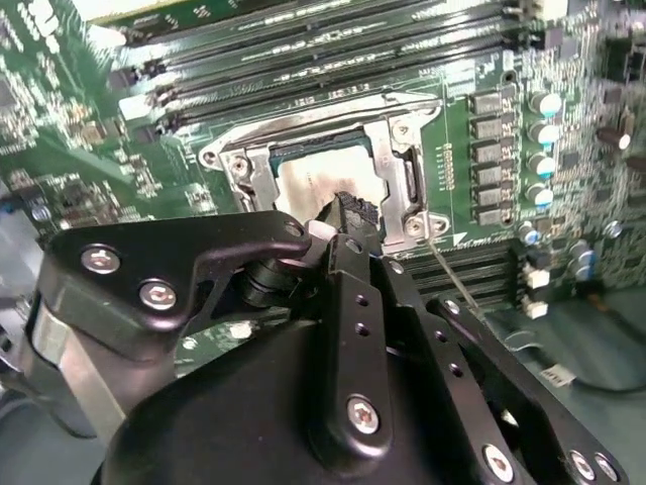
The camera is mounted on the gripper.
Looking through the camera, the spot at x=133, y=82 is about 142 millimeters away.
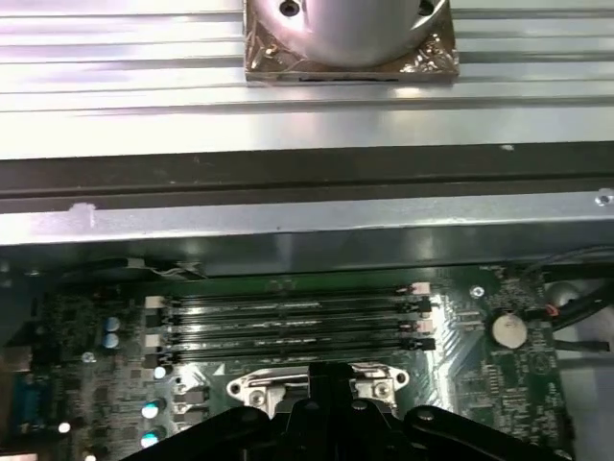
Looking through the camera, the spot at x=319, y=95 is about 284 millimeters away.
